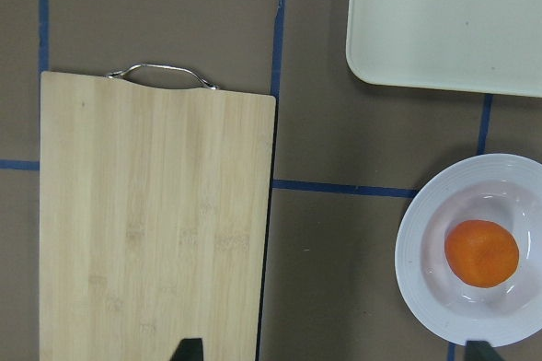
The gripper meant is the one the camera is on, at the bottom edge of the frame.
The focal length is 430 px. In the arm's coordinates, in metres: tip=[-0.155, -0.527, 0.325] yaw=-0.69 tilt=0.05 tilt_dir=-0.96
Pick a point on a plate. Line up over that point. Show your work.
Plate: at (508, 190)
Spot straight below the gripper: (295, 217)
Gap right in the picture ≈ 0.241 m
Gap up in the picture ≈ 0.029 m
Picture right, in the arm's axes = (cos(yaw), sin(yaw)) = (cos(-0.69), sin(-0.69)) = (0.771, -0.637)
Picture up, in the arm's axes = (-sin(yaw), cos(yaw)) = (0.637, 0.771)
Move = gap right × picture right + gap up × picture up = 0.241 × (0.771, -0.637) + 0.029 × (0.637, 0.771) = (0.204, -0.131) m
Goal = tip + move = (-0.155, -0.527) + (0.204, -0.131) = (0.049, -0.658) m
Distance to move = √(0.204² + (-0.131)²) = 0.242 m
Lined up before the move (within 0.02 m)? 0.242 ≥ 0.02, so no
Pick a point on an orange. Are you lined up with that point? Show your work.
Orange: at (481, 250)
Spot straight below the gripper: (295, 217)
Gap right in the picture ≈ 0.194 m
Gap up in the picture ≈ -0.029 m
Picture right, in the arm's axes = (cos(yaw), sin(yaw)) = (cos(-0.69), sin(-0.69)) = (0.771, -0.637)
Picture up, in the arm's axes = (-sin(yaw), cos(yaw)) = (0.637, 0.771)
Move = gap right × picture right + gap up × picture up = 0.194 × (0.771, -0.637) + (-0.029) × (0.637, 0.771) = (0.131, -0.146) m
Goal = tip + move = (-0.155, -0.527) + (0.131, -0.146) = (-0.024, -0.673) m
Distance to move = √(0.131² + (-0.146)²) = 0.196 m
Lined up (within 0.02 m)? 0.196 ≥ 0.02, so no
